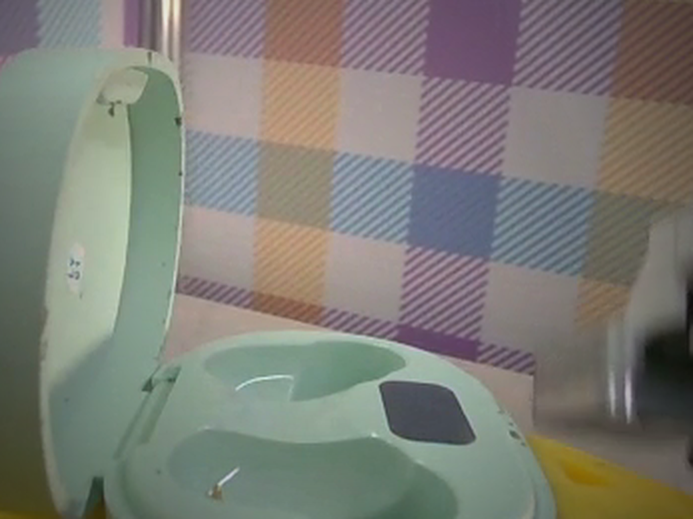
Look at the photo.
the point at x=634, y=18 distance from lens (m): 0.685
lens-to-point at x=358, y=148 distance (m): 0.814
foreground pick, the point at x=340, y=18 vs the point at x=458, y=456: point at x=458, y=456
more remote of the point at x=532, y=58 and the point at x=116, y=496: point at x=532, y=58
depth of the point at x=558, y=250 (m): 0.770
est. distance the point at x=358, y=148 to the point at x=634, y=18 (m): 0.291
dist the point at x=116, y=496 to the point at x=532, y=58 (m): 0.718
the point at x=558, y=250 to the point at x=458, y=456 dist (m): 0.724
